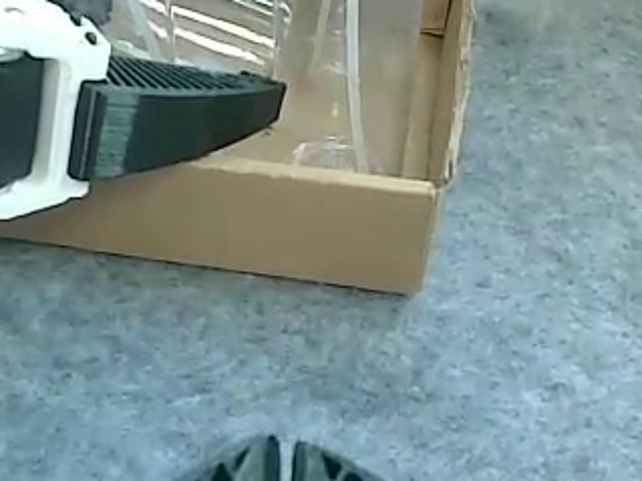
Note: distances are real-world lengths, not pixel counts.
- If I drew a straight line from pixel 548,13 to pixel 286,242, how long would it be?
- Somewhere around 19.5 cm.
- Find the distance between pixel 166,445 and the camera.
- Pixel 166,445 sits about 22.1 cm away.
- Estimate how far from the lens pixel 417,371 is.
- 24.2 cm.
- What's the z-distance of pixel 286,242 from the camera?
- Depth: 25.0 cm.
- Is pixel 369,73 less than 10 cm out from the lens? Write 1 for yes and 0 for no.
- 0
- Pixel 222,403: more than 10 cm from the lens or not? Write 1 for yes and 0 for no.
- 1
